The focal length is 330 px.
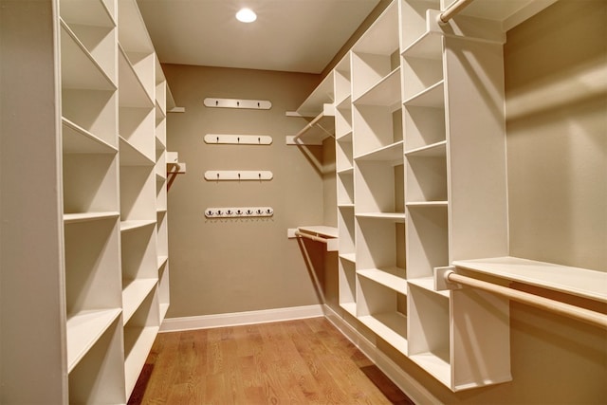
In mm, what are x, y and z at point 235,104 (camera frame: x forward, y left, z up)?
(3383, 695, 1002)

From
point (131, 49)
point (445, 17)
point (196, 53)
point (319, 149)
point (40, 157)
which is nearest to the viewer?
point (40, 157)

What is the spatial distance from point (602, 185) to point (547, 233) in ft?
0.81

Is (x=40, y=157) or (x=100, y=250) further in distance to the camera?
(x=100, y=250)

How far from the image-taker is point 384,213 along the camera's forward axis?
6.63 feet

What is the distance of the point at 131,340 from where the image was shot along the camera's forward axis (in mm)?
2039

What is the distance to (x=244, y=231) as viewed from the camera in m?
3.41

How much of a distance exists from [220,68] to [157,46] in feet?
2.07

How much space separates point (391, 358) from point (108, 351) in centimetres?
171

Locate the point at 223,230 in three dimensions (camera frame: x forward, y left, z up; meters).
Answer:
(3.36, 0.82, -0.29)

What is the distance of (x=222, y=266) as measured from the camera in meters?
3.36

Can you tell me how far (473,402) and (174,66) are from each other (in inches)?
140

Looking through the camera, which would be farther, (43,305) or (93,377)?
(93,377)

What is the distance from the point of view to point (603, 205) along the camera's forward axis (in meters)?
1.06

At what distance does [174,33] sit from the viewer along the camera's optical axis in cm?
273

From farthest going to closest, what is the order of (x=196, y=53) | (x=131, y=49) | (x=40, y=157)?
(x=196, y=53) → (x=131, y=49) → (x=40, y=157)

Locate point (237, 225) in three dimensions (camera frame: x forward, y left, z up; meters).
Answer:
(3.40, 0.68, -0.23)

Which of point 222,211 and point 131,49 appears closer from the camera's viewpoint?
point 131,49

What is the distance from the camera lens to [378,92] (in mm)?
1971

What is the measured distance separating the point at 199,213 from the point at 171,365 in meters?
1.38

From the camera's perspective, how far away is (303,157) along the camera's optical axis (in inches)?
141

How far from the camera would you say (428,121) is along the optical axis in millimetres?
1680

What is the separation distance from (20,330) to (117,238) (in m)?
0.55
